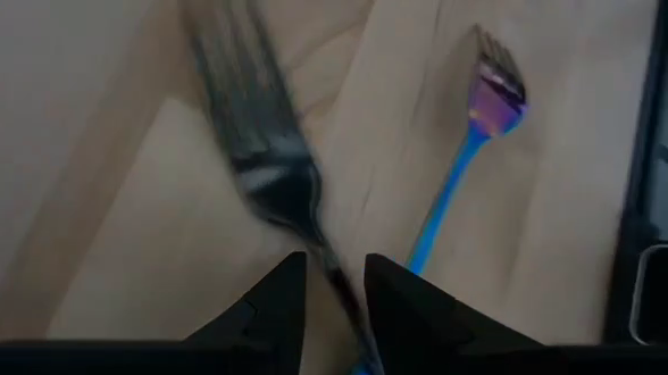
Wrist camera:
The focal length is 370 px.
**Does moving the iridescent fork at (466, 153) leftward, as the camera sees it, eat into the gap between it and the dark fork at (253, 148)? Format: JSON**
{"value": "yes"}

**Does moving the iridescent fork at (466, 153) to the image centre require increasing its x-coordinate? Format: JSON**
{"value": "no"}

